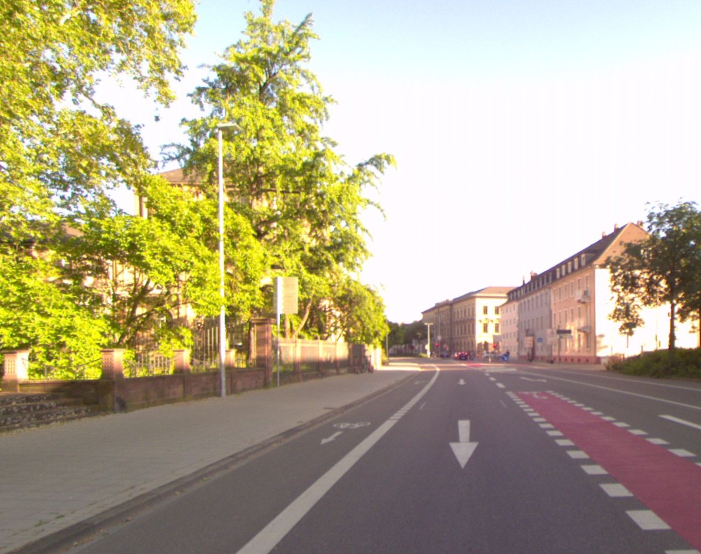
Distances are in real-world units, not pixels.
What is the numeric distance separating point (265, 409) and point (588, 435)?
8967mm

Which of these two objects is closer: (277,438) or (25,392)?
(277,438)

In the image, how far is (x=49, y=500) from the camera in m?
6.58

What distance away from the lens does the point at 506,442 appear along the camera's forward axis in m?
8.75

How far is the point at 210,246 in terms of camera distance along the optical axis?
64.5 ft

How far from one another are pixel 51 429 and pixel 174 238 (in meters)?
7.61

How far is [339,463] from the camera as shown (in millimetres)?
8026

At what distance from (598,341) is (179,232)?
163ft

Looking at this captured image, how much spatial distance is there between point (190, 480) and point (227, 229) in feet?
41.9

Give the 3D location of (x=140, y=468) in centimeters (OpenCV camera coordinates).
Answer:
(-279, 269, 803)

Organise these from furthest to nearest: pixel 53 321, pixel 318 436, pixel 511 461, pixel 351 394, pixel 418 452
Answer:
pixel 351 394 > pixel 53 321 > pixel 318 436 > pixel 418 452 > pixel 511 461

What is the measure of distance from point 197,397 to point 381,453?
9.87 meters

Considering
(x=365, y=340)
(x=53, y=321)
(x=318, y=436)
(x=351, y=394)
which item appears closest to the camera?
(x=318, y=436)

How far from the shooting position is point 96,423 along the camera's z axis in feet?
42.1

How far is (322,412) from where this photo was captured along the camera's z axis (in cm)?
1451

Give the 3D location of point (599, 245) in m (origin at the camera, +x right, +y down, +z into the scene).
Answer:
(32.75, -4.50, 66.25)

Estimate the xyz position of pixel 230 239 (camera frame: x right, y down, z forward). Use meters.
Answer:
(-3.68, -1.10, 19.64)

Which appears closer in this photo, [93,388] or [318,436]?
[318,436]

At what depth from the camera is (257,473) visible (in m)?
7.72

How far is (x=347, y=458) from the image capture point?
8.35 m

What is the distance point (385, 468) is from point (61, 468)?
4.39 meters

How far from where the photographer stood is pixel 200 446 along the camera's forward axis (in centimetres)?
969

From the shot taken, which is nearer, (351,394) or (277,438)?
(277,438)
